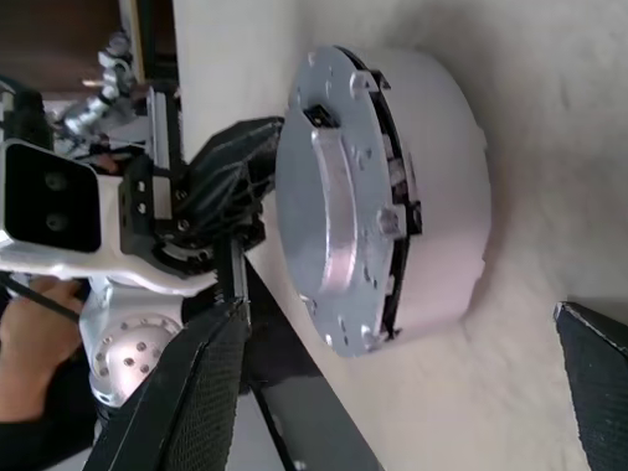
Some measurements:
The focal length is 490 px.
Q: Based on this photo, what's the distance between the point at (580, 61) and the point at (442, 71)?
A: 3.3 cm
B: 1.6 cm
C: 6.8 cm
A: A
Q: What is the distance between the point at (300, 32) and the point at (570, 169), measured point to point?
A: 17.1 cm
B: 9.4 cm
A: A
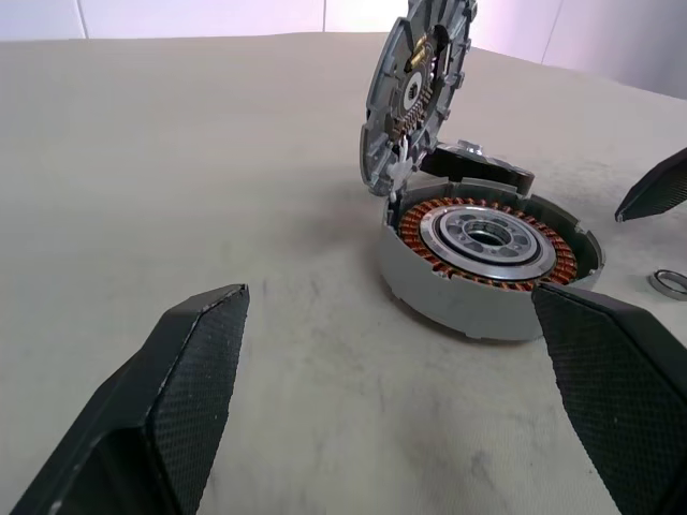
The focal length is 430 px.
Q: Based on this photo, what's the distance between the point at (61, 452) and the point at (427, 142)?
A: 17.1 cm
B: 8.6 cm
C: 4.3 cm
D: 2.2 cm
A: A
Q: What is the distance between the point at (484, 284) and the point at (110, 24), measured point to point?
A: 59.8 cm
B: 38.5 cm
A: A
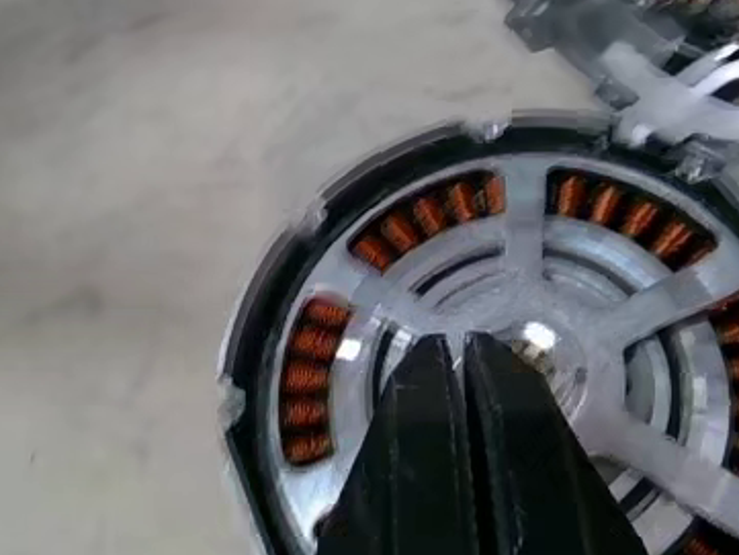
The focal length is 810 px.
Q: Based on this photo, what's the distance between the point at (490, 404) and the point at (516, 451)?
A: 0.9 cm
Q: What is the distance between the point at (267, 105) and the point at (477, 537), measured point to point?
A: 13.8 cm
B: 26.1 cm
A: A
